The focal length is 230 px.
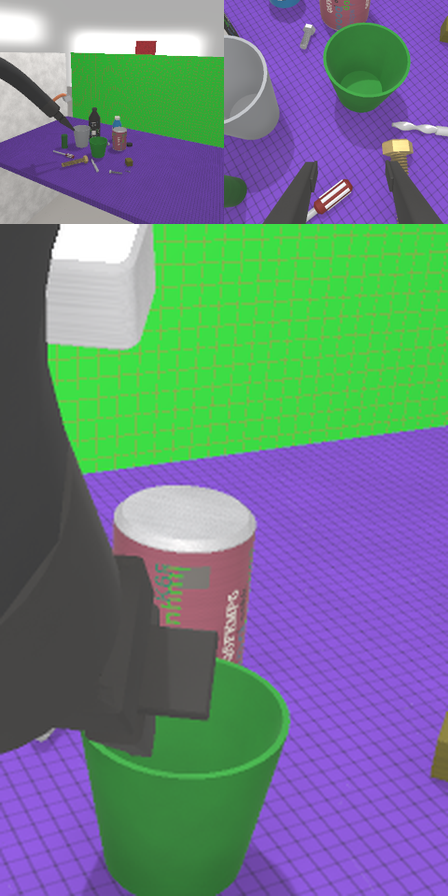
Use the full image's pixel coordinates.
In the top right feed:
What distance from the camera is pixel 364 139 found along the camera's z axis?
11.34 inches

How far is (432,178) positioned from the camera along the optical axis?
0.886 ft

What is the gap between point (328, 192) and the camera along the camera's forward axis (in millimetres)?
255

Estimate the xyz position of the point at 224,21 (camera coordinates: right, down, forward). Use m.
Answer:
(-0.135, -0.110, 0.285)

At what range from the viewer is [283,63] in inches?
12.93

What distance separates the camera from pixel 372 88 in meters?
0.308

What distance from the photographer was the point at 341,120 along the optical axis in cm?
29.7

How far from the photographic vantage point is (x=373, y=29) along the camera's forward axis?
0.255 meters

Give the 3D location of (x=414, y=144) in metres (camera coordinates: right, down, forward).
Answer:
(0.098, 0.041, 0.285)

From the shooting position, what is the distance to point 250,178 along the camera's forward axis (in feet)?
0.903

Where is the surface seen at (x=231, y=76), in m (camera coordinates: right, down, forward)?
(-0.120, -0.041, 0.271)

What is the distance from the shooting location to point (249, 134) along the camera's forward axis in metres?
0.255
